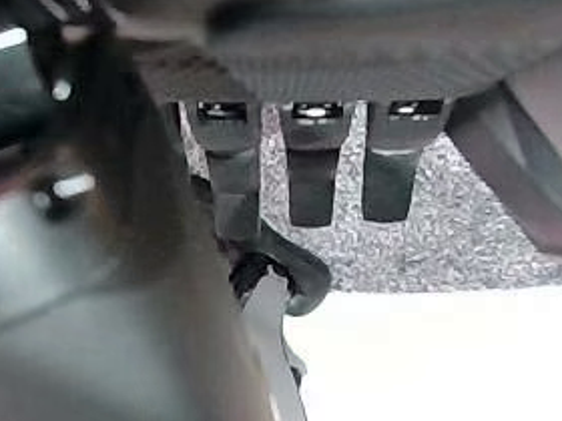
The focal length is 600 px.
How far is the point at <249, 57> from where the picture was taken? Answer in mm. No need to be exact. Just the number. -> 71
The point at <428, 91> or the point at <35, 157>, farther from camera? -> point at <428, 91>
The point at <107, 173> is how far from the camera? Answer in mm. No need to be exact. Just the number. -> 61
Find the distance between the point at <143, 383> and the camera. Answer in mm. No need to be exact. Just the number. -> 66
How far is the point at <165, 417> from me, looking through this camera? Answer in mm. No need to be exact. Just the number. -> 69
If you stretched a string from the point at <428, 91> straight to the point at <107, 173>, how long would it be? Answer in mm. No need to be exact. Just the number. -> 49
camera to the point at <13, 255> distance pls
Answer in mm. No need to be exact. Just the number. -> 56
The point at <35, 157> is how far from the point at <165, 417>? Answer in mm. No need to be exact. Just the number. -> 33
